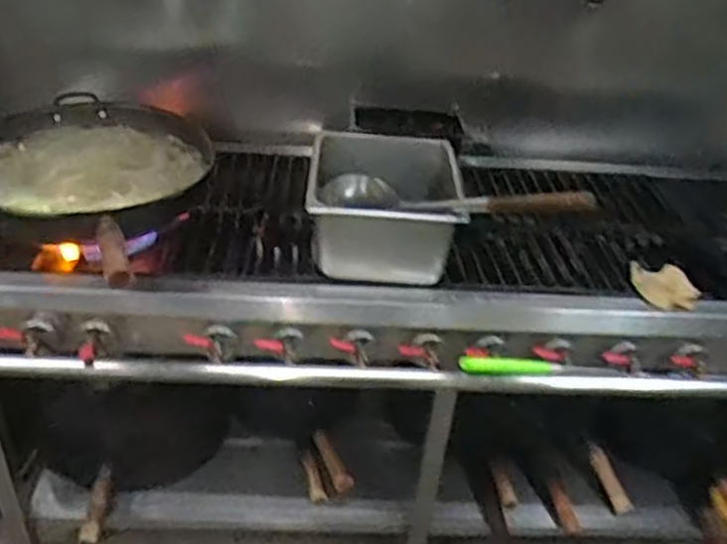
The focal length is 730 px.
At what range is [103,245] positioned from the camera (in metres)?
1.04

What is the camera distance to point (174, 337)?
1173 millimetres

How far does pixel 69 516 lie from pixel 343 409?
2.107 feet

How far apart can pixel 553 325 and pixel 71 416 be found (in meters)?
0.94

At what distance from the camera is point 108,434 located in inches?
57.84

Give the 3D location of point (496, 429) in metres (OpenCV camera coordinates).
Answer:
(0.286, 0.340, 1.566)

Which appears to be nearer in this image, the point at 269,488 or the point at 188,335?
the point at 188,335

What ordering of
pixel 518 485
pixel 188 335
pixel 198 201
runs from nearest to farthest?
pixel 188 335 < pixel 198 201 < pixel 518 485

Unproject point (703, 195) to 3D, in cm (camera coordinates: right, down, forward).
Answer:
(72.7, -16.4, 155.0)

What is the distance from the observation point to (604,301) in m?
1.25

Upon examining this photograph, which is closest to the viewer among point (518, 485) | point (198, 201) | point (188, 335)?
point (188, 335)

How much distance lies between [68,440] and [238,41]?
0.91m

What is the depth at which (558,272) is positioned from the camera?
1.34m

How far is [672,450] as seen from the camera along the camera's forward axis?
1720 millimetres

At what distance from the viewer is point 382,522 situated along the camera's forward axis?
1.59 meters

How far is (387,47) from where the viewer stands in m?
1.64

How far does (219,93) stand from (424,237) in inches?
27.54

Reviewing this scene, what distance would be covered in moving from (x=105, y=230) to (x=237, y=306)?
285 millimetres

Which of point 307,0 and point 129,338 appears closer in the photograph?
point 129,338

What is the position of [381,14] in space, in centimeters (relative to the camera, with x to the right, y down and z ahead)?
(4.1, -57.6, 162.2)

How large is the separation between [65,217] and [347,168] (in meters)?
0.49

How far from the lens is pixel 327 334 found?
1.17 m

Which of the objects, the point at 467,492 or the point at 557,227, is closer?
the point at 557,227
